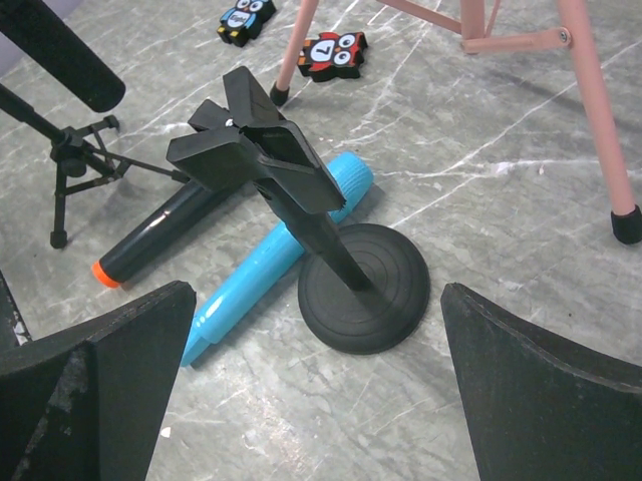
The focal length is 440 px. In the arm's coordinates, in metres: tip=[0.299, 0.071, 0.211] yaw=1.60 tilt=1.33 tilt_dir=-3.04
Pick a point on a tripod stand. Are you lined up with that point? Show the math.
Tripod stand: pixel (76, 155)
Going straight down, the gripper lands at: (408, 376)
Error right in the picture: about -0.310 m
Error up in the picture: about 0.219 m
Picture right, in the arm's axes = (cos(yaw), sin(yaw)) = (cos(1.60), sin(1.60)) = (-0.029, 1.000)
Picture up, in the arm's axes = (-sin(yaw), cos(yaw)) = (-1.000, -0.029)
Move = error right * picture right + error up * picture up = -0.310 * (-0.029, 1.000) + 0.219 * (-1.000, -0.029) = (-0.210, -0.316) m
Target = tip + move = (0.299, 0.071) + (-0.210, -0.316) = (0.089, -0.245) m
Length of the move = sqrt((-0.210)^2 + (-0.316)^2) = 0.379 m
Lined up (within 0.02 m)? 0.379 >= 0.02, so no
